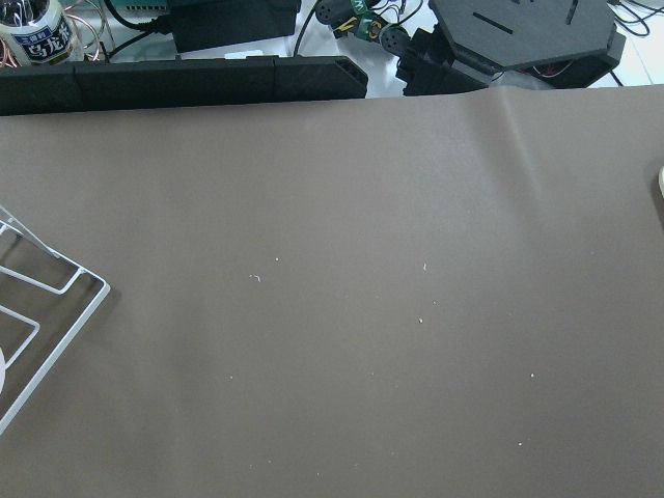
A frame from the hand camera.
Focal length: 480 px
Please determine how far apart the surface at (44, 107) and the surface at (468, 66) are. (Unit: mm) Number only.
459

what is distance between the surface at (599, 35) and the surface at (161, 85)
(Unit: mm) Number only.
532

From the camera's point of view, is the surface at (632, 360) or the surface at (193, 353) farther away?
surface at (632, 360)

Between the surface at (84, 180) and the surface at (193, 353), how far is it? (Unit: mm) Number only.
196

